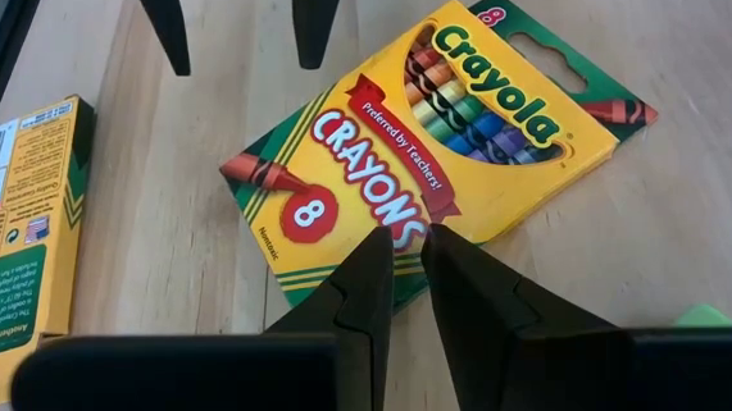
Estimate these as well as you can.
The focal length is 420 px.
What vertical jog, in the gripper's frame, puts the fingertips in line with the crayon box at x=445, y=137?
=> 0.9 inches up
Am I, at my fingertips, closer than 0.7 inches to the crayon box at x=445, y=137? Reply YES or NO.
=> NO
